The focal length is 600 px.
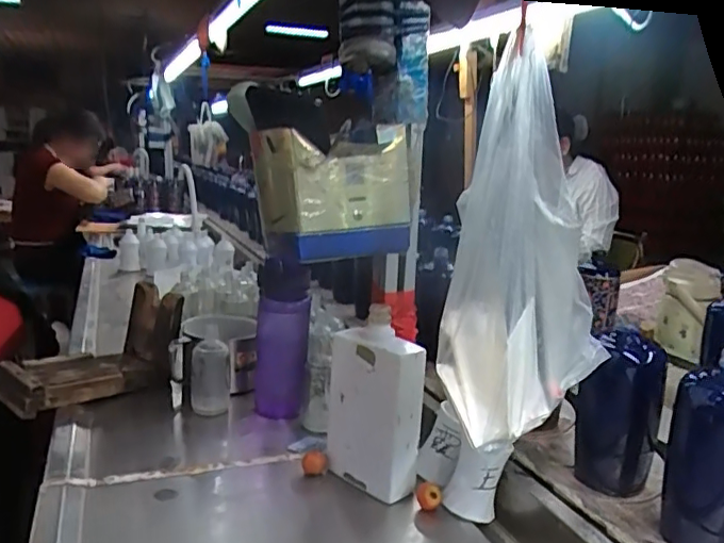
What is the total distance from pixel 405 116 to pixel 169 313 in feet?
1.65

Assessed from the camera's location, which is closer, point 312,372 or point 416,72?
point 416,72

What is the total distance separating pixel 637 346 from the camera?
630 millimetres

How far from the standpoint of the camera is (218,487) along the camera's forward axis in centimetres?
67.5

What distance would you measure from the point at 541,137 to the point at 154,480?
547 mm

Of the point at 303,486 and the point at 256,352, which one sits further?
the point at 256,352

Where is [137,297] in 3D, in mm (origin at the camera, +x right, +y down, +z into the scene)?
(-375, 44, 1010)

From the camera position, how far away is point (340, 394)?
695mm

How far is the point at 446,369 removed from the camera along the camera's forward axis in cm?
50.9

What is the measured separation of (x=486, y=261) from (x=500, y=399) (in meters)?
0.11

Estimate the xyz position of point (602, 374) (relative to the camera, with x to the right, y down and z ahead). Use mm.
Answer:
(255, 109, 642)

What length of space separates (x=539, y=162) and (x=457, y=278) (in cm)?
11.9

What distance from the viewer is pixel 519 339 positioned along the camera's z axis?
0.51 metres

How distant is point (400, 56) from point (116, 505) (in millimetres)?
581

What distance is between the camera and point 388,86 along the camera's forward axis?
0.70 metres

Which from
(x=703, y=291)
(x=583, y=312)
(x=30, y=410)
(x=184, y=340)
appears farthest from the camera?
(x=703, y=291)

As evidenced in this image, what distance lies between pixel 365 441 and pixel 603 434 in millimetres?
261

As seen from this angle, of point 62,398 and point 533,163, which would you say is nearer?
point 533,163

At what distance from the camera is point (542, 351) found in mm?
559

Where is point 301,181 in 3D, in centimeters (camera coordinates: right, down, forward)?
(-6.1, -9.1, 61.0)

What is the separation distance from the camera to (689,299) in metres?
1.13

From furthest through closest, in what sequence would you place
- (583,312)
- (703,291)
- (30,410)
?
1. (703,291)
2. (30,410)
3. (583,312)

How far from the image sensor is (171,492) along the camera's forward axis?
66.1cm
